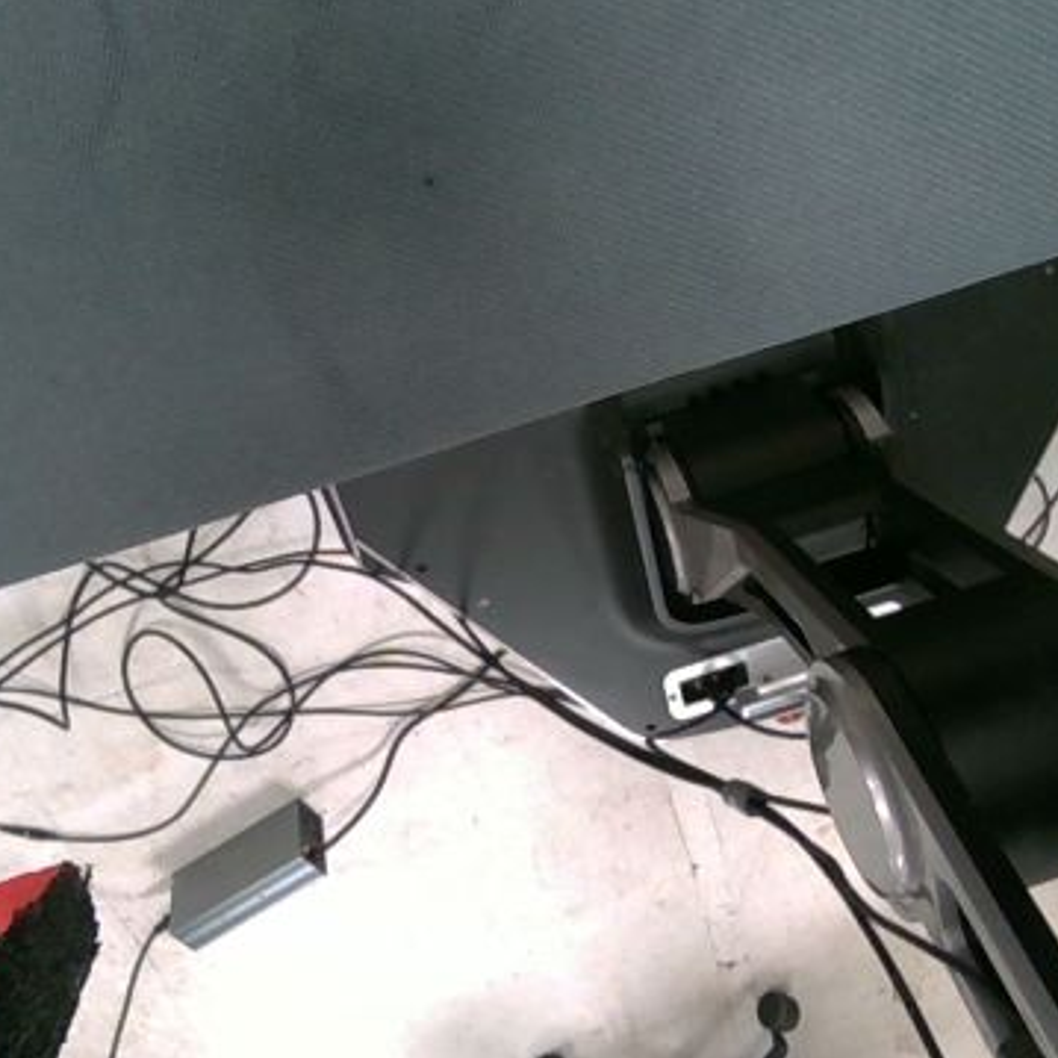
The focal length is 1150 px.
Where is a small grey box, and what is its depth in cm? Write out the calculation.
Position in the image: (266, 862)
Endpoints: (224, 841), (263, 907)
Size in pixels = sqrt((263 - 224)^2 + (907 - 841)^2) = 77 px
True size ≈ 10.0 cm
Depth = focal length * true size / size in pixels = 1150 * 10.0 / 77 = 149.4 cm
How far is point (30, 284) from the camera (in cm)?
15.9
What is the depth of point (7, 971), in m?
0.080
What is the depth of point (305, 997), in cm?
167.3
